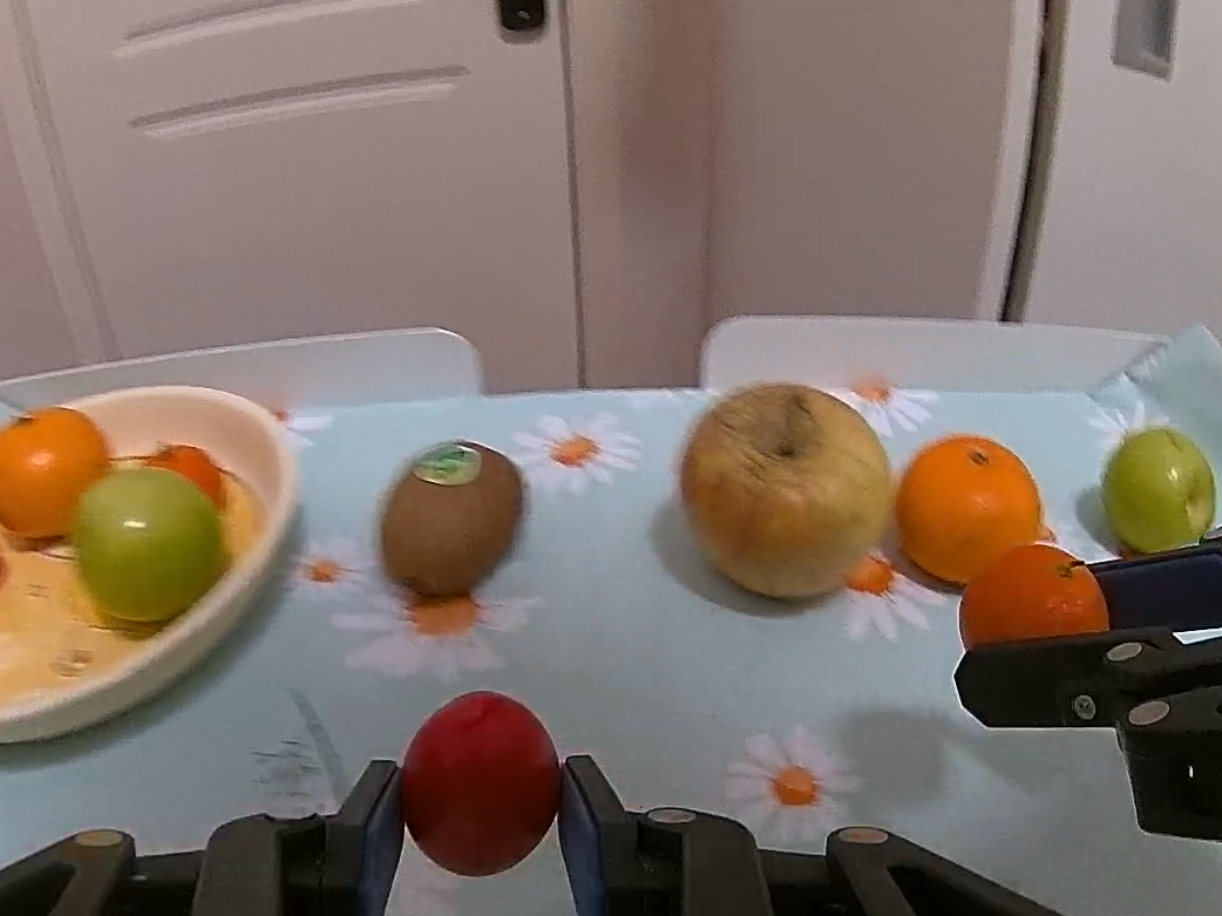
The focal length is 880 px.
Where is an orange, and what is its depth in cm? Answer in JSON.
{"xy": [965, 494], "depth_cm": 26.9}
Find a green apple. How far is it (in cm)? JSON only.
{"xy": [1154, 488], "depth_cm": 26.7}
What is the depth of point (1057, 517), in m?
0.311
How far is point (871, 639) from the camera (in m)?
0.274
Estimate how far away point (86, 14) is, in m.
0.955
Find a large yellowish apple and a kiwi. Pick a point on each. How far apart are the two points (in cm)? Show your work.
Large yellowish apple: at (783, 473), depth ≈ 25.7 cm
Kiwi: at (457, 499), depth ≈ 29.4 cm
Gap in the image plane ≈ 10.1 cm
Depth gap = 29.4 − 25.7 = 3.7 cm
Straight-line distance = √(gap in the image plane² + depth gap²) = √(10.1² + 3.7²) = 10.8 cm
